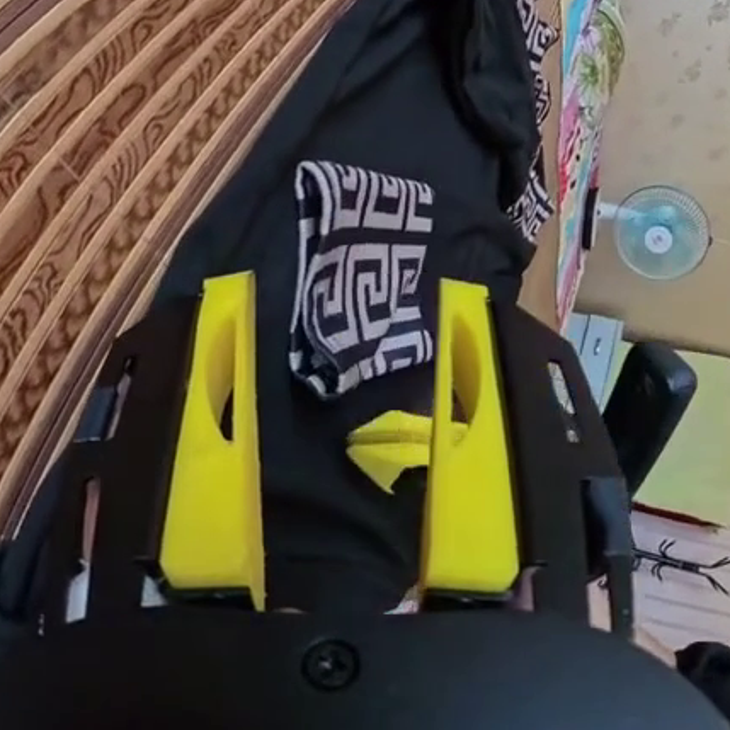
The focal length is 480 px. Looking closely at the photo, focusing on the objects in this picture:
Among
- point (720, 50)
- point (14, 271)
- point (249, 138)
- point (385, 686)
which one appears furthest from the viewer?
point (720, 50)

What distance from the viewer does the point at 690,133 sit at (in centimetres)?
145.9

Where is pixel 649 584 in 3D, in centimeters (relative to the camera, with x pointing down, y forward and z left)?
(142.3, 257.3, -175.6)

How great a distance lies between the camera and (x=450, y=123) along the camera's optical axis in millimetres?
319

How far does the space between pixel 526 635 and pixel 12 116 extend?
0.15 metres

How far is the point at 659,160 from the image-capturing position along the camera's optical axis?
1649 millimetres

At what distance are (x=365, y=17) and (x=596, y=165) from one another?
74.19 inches

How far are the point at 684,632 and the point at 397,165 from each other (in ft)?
11.20

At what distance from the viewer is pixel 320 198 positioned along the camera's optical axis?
205mm

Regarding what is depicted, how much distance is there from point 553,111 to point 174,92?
80.0cm

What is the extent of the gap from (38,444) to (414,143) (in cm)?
26.1

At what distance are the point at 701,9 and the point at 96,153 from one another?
179.2 centimetres

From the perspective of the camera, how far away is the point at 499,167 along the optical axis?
43.1 cm

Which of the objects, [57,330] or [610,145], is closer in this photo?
[57,330]

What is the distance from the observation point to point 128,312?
5.89 inches

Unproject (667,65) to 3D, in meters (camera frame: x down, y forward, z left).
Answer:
(-0.995, 1.260, -1.080)

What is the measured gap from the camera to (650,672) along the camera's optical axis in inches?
1.99

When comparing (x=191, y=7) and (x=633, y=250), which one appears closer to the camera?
(x=191, y=7)

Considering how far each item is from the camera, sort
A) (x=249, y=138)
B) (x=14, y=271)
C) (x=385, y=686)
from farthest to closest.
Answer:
(x=249, y=138) → (x=14, y=271) → (x=385, y=686)

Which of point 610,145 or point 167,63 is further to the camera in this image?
point 610,145

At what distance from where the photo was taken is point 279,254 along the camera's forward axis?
200 millimetres

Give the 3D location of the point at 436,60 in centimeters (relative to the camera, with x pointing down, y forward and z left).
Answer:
(-20.1, 27.6, -5.0)

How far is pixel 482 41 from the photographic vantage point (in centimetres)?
31.7
